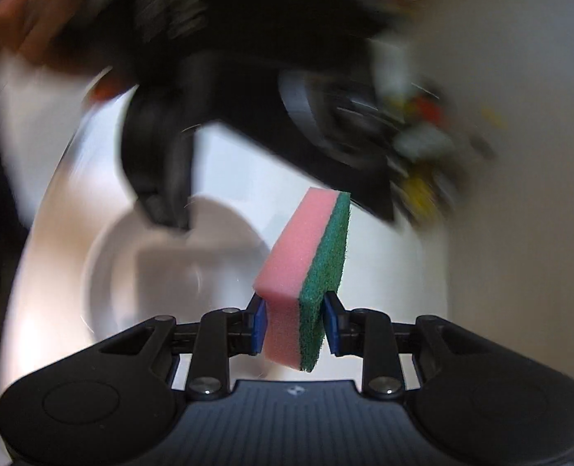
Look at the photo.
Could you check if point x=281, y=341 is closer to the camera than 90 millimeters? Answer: No
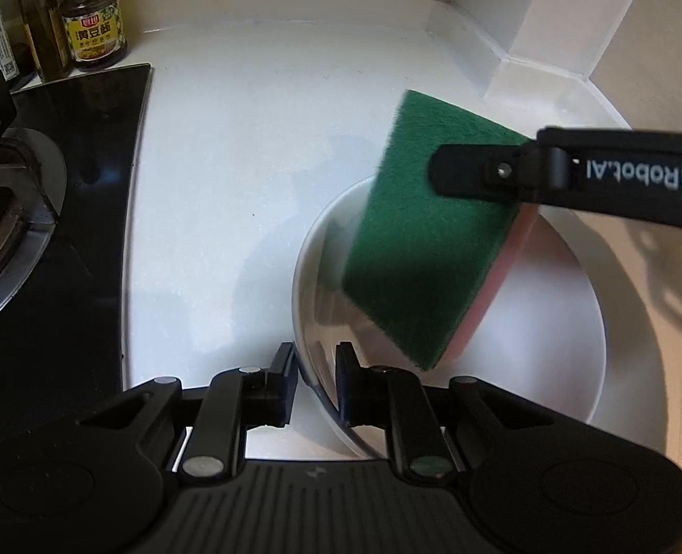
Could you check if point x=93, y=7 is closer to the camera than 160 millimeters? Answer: No
